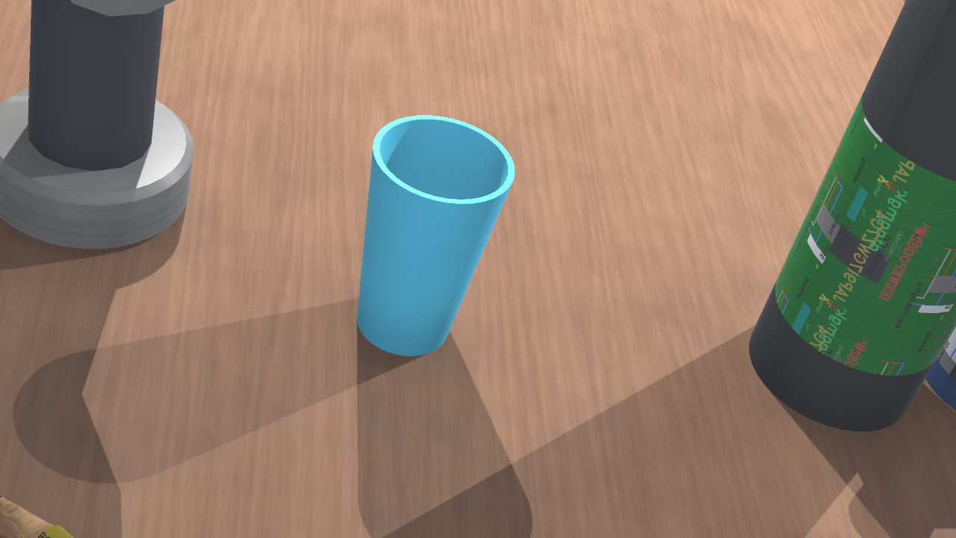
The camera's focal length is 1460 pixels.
depth to the cup @ (x=426, y=229): 64.2 cm
est. distance point (x=162, y=189) to the cup @ (x=426, y=229): 14.7 cm
estimated depth of point (x=954, y=332): 75.3 cm
measured depth of point (x=415, y=279): 66.5 cm
farthest of point (x=482, y=232) and point (x=680, y=254): Point (x=680, y=254)
